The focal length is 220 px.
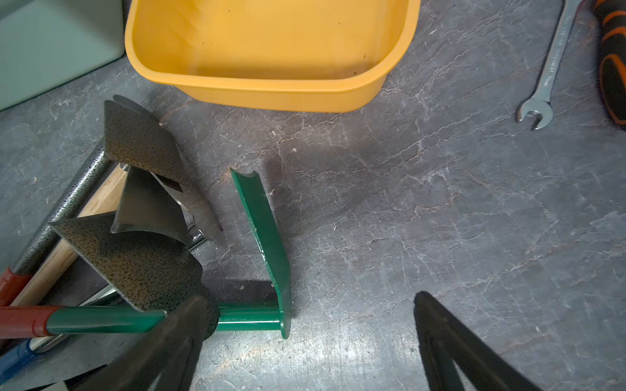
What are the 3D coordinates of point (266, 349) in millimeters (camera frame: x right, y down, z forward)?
(-39, 143, 210)

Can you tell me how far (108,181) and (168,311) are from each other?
0.165m

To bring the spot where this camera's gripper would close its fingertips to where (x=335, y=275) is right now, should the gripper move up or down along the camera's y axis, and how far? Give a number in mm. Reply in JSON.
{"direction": "down", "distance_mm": 25}

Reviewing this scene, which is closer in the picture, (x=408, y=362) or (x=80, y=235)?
(x=80, y=235)

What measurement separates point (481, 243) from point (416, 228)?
0.052m

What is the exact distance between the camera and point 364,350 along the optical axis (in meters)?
0.193

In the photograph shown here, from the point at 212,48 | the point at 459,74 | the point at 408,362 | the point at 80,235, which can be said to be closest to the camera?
the point at 80,235

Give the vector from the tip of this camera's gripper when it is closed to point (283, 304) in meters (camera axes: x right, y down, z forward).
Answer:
(-0.021, 0.037, 0.083)

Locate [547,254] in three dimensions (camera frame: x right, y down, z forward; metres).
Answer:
(0.193, 0.049, 0.176)

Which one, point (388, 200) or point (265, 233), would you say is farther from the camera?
point (388, 200)

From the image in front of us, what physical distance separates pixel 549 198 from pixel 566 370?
12.1 centimetres

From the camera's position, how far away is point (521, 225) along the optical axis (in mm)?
182

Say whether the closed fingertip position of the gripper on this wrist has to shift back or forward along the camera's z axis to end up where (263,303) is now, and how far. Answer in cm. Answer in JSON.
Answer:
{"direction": "forward", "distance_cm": 9.9}

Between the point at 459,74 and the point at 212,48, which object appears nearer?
the point at 459,74

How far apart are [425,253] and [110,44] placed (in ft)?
1.374

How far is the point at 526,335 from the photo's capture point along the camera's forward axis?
0.565 feet

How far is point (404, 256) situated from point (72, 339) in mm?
379

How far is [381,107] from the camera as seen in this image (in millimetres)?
218

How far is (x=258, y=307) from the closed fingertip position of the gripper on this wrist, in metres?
0.115

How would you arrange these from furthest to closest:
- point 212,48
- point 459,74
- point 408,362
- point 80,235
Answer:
1. point 212,48
2. point 459,74
3. point 408,362
4. point 80,235

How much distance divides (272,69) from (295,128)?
0.071 metres

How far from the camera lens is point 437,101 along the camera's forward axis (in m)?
0.209

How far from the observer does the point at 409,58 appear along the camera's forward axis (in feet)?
0.718

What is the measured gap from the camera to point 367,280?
0.200 m

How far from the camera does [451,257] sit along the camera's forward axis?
0.621 feet

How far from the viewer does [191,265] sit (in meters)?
0.205

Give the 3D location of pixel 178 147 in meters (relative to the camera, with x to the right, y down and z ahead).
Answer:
(-0.153, -0.047, 0.261)
